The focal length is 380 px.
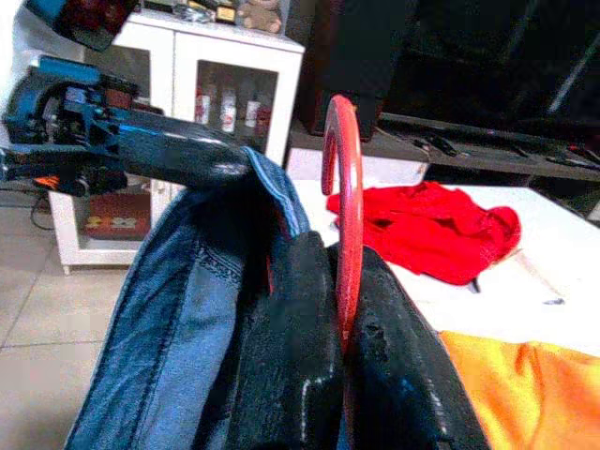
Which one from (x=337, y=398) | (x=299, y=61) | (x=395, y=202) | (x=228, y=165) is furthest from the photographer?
(x=299, y=61)

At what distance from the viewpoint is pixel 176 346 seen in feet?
0.574

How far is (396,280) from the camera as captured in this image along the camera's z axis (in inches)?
2.90

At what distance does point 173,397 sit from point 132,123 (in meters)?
0.121

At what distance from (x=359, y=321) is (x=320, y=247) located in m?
0.020

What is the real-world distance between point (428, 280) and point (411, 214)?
12.7 cm

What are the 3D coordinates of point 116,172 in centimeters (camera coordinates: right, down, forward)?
(-8.3, -2.2, 17.3)

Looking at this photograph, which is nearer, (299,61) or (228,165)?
(228,165)

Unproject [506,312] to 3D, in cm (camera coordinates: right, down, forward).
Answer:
(23.1, 10.3, 41.4)

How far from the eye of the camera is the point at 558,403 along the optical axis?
27.8 centimetres

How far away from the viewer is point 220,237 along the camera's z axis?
0.606 ft

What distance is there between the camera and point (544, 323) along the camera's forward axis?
40.3 centimetres

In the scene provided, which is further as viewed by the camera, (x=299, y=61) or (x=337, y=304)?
(x=299, y=61)

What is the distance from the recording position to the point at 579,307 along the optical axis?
51.9 centimetres

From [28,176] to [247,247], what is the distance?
94 millimetres

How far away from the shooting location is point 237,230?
0.611ft

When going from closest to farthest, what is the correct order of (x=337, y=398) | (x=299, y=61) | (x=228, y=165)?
(x=337, y=398), (x=228, y=165), (x=299, y=61)

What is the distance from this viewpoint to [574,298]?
0.534 m

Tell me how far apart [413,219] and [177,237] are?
1.556 ft

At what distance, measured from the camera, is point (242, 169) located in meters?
0.167

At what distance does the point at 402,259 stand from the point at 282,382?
1.644 feet

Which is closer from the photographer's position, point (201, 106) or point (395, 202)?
point (395, 202)

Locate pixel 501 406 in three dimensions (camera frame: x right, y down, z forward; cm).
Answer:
(15.4, 14.1, 28.2)
